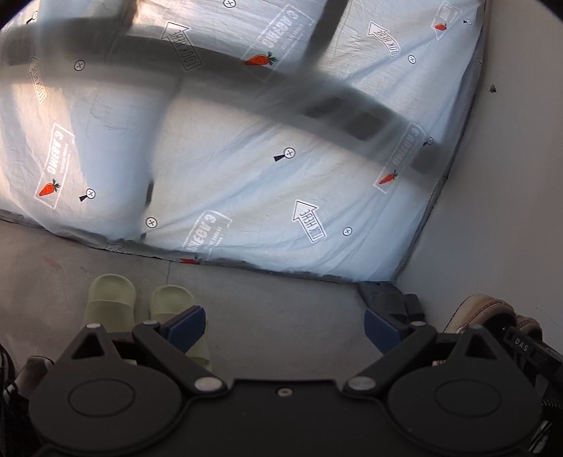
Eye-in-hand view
[request] What's the 3D distance the grey floor @ (x=282, y=295) to the spot at (x=122, y=243)?
[reply] The distance is about 44 cm.
[request] Please report the distance between the lens and the grey floor @ (x=282, y=295).
[reply] It's 68 cm away.
[request] What is the direct line distance between the spot at (x=406, y=232) and the spot at (x=154, y=57)?
[reply] Roughly 89 cm in a straight line.
